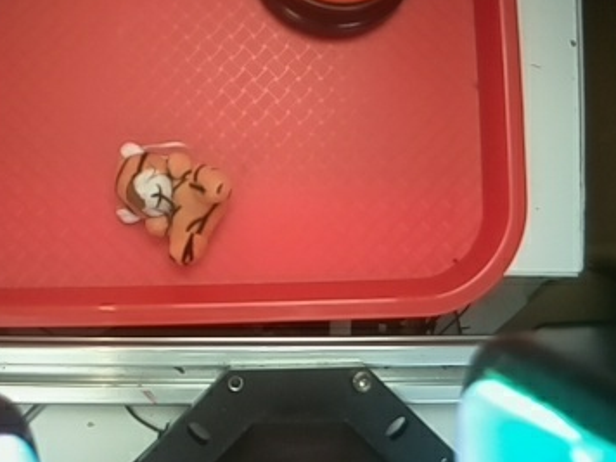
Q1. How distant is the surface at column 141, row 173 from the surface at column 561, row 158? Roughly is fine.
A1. 0.22 metres

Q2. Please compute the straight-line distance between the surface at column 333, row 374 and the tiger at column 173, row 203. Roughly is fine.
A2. 0.11 metres

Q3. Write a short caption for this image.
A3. A little striped toy tiger rests on a red tray beneath a robot's gripper.

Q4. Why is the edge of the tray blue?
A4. The tray's edge isn't blue; it is red.

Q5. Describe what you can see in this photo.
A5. A small orange toy tiger with black stripes lies on a red tray with a raised rim, and part of a dark round object shows at the top edge. Below the tray are a metal rail and a black bracket, with pale surfaces around them. Parts of the gripper show in the bottom corners, the right one glowing teal.

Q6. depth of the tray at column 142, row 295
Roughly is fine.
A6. 0.28 metres

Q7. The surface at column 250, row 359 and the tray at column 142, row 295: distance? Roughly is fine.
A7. 0.06 metres

